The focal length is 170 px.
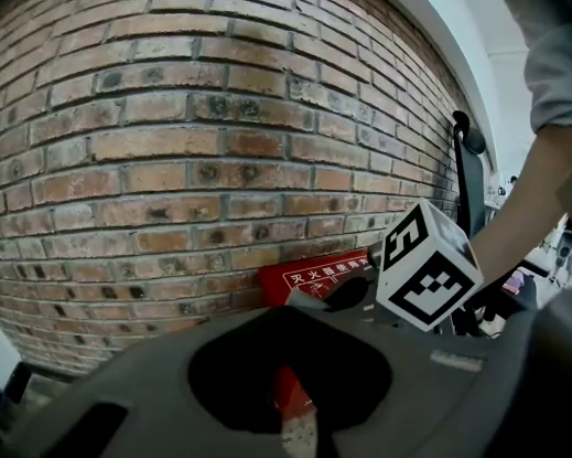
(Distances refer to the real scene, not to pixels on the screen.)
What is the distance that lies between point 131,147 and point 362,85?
52.3 centimetres

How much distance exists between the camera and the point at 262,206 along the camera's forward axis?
0.33 m

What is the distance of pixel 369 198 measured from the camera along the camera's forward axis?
0.45 m

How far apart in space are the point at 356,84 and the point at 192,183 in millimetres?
445

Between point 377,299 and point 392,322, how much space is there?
44 mm

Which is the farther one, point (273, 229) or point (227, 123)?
point (273, 229)

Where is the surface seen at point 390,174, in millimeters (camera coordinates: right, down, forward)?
(329, -168, 464)

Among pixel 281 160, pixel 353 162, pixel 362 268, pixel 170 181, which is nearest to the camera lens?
pixel 362 268

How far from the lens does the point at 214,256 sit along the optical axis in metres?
0.32

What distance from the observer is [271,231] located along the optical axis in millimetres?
357

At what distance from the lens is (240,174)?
29.0cm

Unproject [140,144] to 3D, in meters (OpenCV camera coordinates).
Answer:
(-0.239, -0.141, 0.200)

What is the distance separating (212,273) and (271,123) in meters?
0.33

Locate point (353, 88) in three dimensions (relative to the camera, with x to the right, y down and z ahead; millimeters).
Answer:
(168, -340, 320)

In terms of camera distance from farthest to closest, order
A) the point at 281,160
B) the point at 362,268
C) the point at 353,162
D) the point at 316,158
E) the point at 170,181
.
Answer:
the point at 353,162 > the point at 316,158 > the point at 281,160 > the point at 170,181 > the point at 362,268

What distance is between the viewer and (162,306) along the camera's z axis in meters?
0.30

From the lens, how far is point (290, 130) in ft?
0.98

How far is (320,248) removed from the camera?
1.421 feet

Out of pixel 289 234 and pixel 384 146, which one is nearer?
pixel 289 234

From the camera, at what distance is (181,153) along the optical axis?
236mm

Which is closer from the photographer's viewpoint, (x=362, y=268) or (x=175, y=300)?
(x=362, y=268)

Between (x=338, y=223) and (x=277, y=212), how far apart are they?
7.10 inches

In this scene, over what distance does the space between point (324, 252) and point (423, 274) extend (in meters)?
0.35
